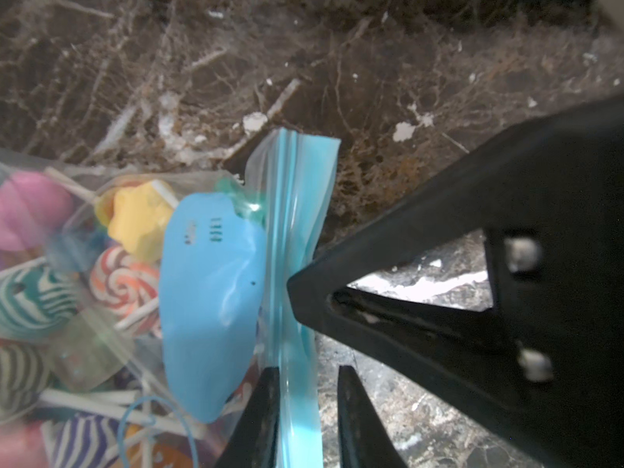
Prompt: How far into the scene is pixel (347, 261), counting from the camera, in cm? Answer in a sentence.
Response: From the look of it, pixel (347, 261) is 7.3cm from the camera.

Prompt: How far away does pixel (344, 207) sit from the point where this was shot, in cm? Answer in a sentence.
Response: The distance from the camera to pixel (344, 207) is 11.2cm.

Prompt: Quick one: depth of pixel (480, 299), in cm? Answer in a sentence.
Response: The distance from the camera to pixel (480, 299) is 12.8cm.

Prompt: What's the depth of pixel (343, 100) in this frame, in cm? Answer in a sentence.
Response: The z-distance from the camera to pixel (343, 100) is 10.8cm.

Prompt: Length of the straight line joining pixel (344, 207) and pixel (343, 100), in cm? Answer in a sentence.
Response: Pixel (344, 207) and pixel (343, 100) sit about 4.1cm from each other.

